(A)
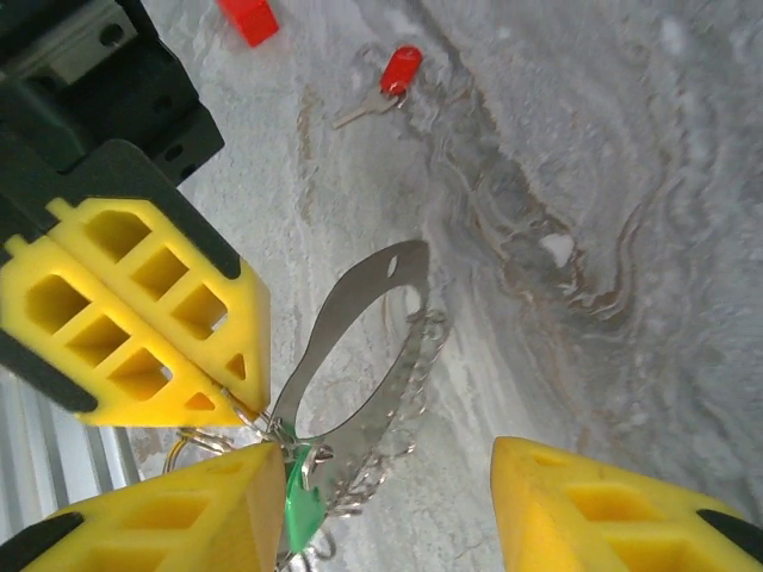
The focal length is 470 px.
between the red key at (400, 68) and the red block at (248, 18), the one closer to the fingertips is the red key.
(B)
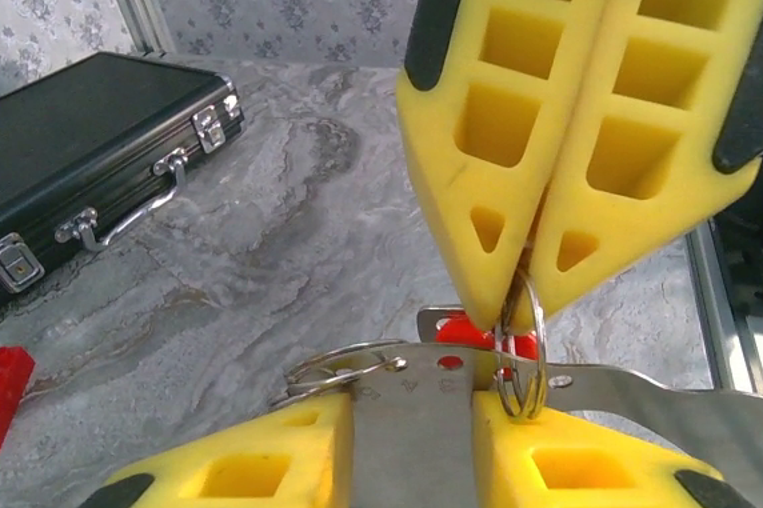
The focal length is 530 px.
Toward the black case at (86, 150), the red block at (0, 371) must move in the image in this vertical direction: up.
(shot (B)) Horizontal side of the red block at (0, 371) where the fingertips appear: right
